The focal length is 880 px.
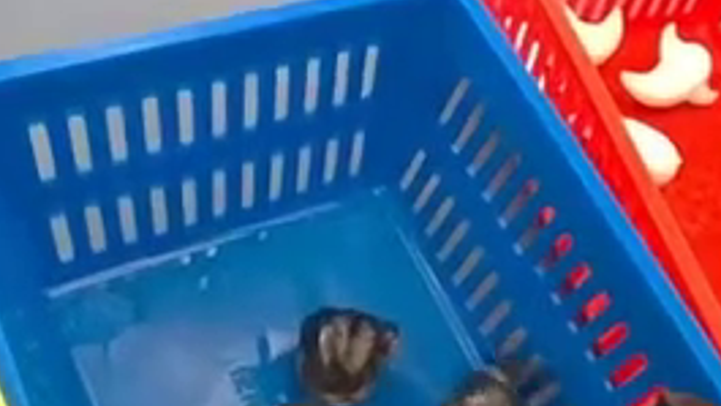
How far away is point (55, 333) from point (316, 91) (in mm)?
74

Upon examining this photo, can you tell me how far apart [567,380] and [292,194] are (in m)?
0.077

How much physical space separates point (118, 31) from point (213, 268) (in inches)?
2.98

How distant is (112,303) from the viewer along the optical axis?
0.640 feet

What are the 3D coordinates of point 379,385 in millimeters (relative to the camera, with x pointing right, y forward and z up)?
(4, 196, -41)

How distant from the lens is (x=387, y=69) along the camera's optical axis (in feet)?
0.650

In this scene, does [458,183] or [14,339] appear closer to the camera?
[14,339]

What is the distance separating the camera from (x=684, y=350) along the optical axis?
0.154 m

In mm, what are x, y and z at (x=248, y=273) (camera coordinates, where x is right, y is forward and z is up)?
(-26, 205, -17)

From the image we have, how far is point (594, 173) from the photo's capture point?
0.170 m

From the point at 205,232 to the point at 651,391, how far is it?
0.343 feet

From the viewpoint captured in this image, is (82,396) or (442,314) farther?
(442,314)

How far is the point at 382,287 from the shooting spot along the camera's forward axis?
21.0 cm

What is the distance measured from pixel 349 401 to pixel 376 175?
0.060 metres

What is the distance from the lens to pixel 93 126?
0.172 meters

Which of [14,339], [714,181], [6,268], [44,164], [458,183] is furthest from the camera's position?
[714,181]

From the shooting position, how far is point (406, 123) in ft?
0.685

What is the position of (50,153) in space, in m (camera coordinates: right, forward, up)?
(-0.059, 0.173, 0.009)

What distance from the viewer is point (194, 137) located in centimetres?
18.7

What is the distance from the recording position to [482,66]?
0.188 meters

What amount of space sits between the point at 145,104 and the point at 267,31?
0.028 m

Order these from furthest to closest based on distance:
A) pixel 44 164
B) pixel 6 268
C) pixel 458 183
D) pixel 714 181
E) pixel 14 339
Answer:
pixel 714 181, pixel 458 183, pixel 44 164, pixel 6 268, pixel 14 339

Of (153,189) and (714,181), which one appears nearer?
(153,189)
